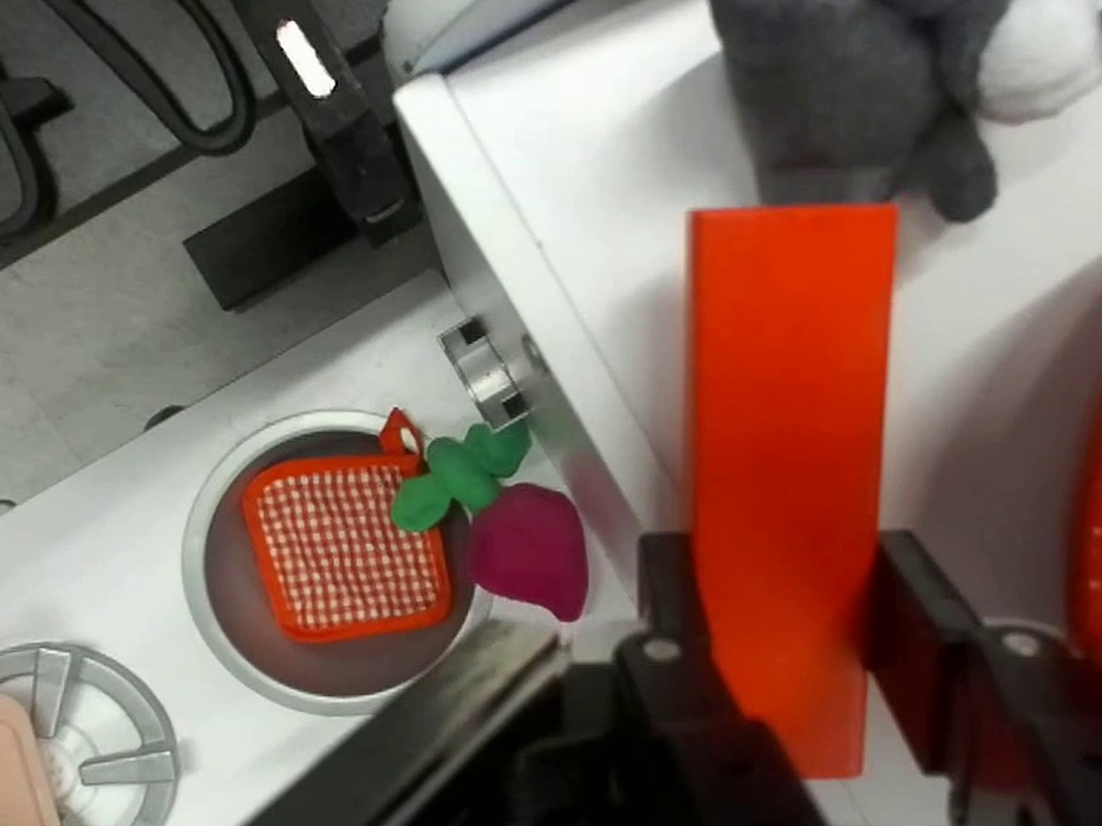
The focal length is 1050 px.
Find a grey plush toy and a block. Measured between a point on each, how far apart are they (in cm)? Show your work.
Grey plush toy: at (847, 70), depth ~ 14.6 cm
Block: at (790, 397), depth ~ 15.3 cm
Difference in the image plane ~ 4.6 cm
Depth difference = 15.3 - 14.6 = 0.7 cm
Distance = sqrt(difference in the image plane**2 + depth difference**2) = sqrt(4.6**2 + 0.7**2) = 4.7 cm
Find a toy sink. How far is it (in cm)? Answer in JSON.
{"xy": [343, 681], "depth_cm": 57.8}
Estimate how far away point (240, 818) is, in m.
0.57
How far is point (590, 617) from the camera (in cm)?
55.5
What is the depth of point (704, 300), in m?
0.15
